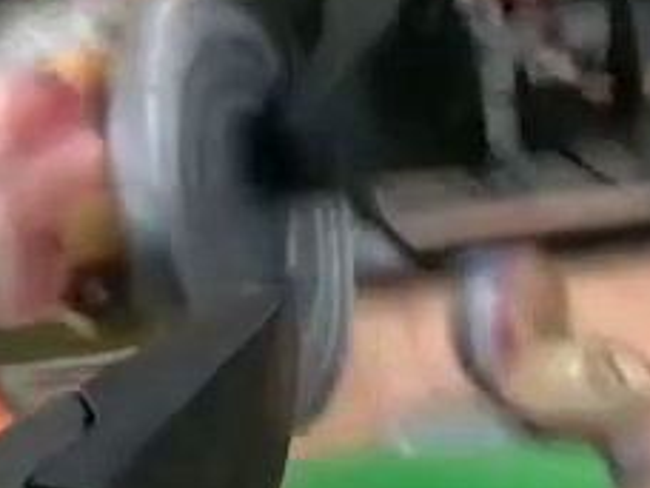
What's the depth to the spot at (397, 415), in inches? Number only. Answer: 20.6
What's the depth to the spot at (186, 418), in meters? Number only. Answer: 0.076
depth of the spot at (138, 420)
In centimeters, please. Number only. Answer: 7.3
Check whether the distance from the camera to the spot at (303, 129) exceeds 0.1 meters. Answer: Yep.
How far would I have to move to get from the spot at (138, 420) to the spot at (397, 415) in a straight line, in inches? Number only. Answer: 18.2
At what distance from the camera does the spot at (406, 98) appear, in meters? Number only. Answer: 0.226
